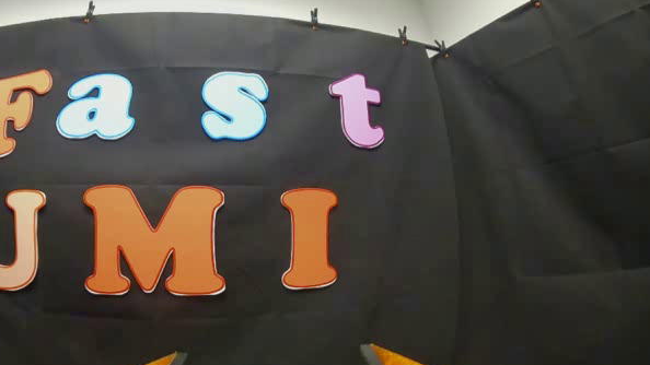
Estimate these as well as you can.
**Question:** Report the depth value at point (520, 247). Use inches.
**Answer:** 39.6 in

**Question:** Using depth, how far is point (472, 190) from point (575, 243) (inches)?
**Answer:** 17.7 in

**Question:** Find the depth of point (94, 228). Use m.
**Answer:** 0.787 m

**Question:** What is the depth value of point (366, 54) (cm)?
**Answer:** 127.8 cm

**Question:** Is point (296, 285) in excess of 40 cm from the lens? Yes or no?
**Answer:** yes

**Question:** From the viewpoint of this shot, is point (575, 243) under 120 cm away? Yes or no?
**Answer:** yes

